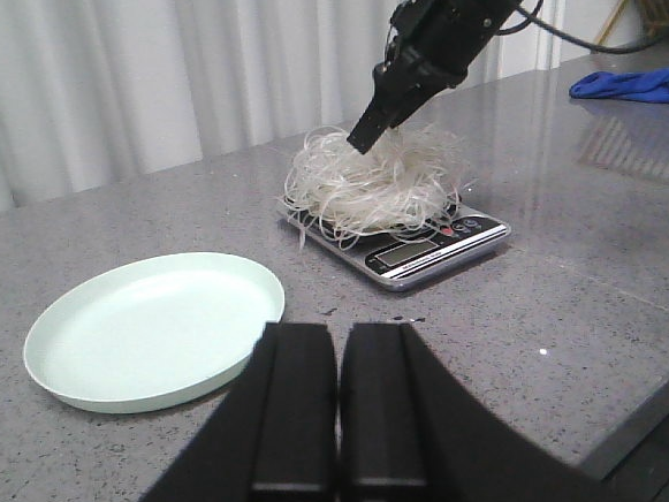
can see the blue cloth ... 1
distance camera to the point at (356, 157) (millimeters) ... 501
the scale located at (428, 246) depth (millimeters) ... 484
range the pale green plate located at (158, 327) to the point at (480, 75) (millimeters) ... 913
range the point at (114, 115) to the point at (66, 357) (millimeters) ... 446
